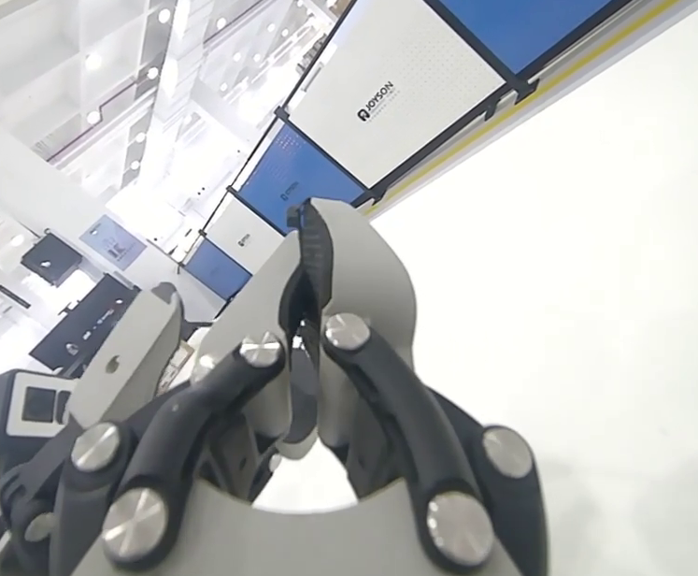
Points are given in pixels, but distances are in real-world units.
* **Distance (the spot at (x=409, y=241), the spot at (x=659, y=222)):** 0.30 m
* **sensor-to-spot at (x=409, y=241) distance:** 0.54 m
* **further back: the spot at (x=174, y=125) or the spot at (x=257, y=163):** the spot at (x=174, y=125)
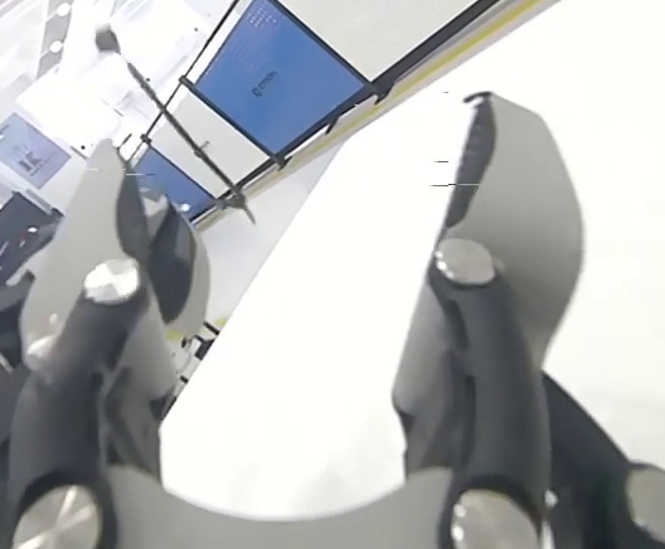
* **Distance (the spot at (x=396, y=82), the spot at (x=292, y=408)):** 3.04 m
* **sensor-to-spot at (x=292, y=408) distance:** 0.43 m
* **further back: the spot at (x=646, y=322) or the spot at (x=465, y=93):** the spot at (x=465, y=93)
